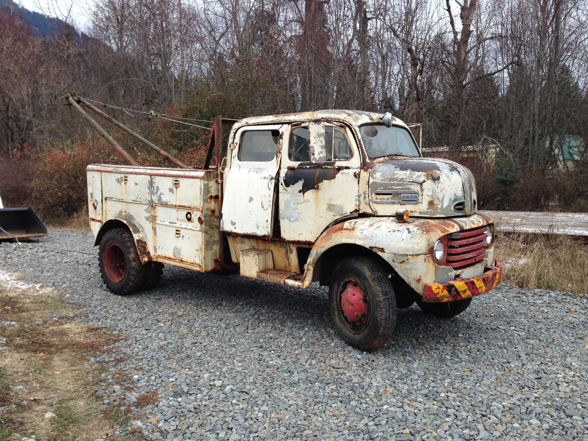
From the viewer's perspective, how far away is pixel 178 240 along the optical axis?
577 cm

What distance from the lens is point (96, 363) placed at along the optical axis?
13.9 feet

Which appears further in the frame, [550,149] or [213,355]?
[550,149]

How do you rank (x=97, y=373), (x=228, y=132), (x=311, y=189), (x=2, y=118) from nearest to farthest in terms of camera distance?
(x=97, y=373), (x=311, y=189), (x=228, y=132), (x=2, y=118)

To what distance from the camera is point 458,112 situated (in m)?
13.1

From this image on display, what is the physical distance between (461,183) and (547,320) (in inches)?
88.8

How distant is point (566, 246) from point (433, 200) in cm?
475

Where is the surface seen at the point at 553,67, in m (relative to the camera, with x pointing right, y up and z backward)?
(7.73, 4.56, -14.12)

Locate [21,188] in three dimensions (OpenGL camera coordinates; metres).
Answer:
(-8.43, 1.00, -14.69)

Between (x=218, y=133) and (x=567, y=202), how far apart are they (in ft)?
35.2

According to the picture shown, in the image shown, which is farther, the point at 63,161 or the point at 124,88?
the point at 124,88

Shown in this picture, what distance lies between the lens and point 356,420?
11.0 ft

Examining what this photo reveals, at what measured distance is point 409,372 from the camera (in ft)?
13.4

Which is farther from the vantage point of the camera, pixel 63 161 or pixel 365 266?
pixel 63 161

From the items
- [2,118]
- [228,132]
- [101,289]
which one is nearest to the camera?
[101,289]

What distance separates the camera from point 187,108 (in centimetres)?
1355

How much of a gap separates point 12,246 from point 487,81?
1328 cm

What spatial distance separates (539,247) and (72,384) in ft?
22.8

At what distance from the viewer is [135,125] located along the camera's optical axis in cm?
1664

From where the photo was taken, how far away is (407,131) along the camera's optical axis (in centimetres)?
548

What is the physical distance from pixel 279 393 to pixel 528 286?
4.67 metres

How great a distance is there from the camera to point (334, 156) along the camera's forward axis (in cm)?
474

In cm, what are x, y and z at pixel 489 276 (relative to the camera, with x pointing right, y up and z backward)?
(182, -52, -442)
